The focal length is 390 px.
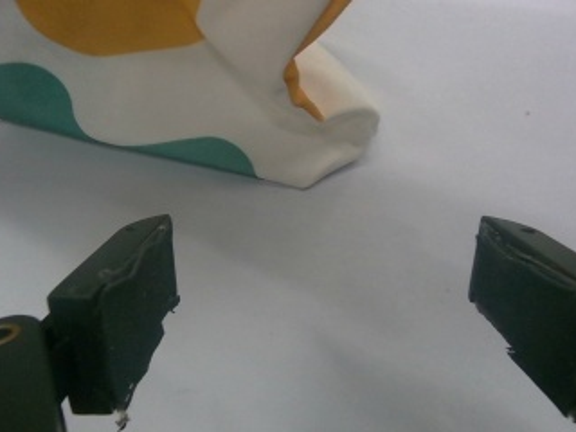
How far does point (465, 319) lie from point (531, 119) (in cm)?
13.7

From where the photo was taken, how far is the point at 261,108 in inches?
7.03

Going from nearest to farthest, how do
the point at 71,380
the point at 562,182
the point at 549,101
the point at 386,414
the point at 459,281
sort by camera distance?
the point at 71,380 → the point at 386,414 → the point at 459,281 → the point at 562,182 → the point at 549,101

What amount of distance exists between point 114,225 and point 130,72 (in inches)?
2.89

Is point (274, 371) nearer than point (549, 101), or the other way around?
point (274, 371)

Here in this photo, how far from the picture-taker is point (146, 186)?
0.203 m

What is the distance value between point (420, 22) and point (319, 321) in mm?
247

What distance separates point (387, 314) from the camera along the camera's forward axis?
0.509 ft

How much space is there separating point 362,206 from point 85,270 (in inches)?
5.47

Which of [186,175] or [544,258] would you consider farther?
[186,175]

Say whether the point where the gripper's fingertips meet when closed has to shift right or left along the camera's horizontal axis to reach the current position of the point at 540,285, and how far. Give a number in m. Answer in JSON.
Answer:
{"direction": "right", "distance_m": 0.038}

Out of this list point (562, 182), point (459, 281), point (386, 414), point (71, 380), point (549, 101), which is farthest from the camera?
point (549, 101)

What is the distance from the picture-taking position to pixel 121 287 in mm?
71

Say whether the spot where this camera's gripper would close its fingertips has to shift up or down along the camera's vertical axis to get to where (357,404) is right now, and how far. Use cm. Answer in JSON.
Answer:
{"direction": "down", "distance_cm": 6.0}

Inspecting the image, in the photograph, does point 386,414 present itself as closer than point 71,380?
No

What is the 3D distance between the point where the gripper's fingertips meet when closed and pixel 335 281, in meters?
0.058

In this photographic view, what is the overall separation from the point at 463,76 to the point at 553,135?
0.220 feet

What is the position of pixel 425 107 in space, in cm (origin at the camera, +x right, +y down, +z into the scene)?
(8.2, -6.5, 23.2)

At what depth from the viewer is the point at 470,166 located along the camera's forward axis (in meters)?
0.201

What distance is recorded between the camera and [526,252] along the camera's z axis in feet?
0.257

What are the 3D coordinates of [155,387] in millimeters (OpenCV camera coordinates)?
(-49, 64, 146)

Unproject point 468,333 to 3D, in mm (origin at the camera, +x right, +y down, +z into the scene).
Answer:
(69, 45, 149)

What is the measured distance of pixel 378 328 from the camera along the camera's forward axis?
152 mm

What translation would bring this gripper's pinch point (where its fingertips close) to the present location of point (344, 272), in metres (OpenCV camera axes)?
(0.015, 0.018, 0.055)

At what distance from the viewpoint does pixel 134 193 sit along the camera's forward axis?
20.1 cm

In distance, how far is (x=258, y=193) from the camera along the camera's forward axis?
19.6 cm

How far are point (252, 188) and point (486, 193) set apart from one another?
0.115 m
